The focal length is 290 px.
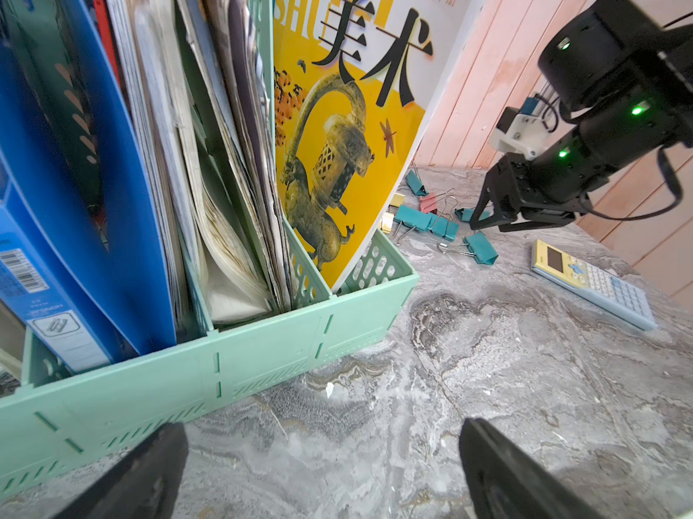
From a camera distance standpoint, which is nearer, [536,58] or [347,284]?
[347,284]

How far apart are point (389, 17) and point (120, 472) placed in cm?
25.3

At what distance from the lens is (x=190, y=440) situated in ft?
0.62

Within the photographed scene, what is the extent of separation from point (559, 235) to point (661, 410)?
30.5 cm

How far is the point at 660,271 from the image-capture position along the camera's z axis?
557 mm

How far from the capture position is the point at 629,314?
424 mm

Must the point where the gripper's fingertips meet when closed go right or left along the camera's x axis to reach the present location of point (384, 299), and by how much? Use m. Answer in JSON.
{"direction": "right", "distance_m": 0.036}

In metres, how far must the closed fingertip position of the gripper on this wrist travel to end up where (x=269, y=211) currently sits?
0.11

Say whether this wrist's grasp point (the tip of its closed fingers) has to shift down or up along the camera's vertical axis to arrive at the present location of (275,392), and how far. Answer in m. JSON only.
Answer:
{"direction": "down", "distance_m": 0.047}

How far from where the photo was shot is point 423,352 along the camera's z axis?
11.64 inches

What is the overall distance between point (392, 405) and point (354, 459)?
0.05m

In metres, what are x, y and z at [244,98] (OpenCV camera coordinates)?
(-0.044, -0.064, 0.122)

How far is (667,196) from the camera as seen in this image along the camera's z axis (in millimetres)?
547

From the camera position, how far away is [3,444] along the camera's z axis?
0.12m

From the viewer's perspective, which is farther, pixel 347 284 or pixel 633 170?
pixel 633 170

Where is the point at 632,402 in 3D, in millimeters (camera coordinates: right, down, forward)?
(299, 142, 330)

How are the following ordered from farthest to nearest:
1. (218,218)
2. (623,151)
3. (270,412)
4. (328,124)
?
(623,151) > (328,124) > (270,412) > (218,218)

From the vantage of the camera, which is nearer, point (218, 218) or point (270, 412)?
point (218, 218)

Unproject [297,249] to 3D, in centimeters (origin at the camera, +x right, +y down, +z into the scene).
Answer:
(-4.0, -0.7, 22.8)

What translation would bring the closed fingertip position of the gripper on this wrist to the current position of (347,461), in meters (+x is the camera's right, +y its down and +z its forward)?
(0.008, 0.086, 0.116)

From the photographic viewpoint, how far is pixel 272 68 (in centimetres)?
21.6

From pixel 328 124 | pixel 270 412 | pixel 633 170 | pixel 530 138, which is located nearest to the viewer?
pixel 270 412

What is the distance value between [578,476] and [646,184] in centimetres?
54.4

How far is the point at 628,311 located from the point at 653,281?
0.22m

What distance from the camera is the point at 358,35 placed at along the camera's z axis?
0.711ft

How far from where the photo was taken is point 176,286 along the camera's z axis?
0.19 meters

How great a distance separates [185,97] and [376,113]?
0.14 meters
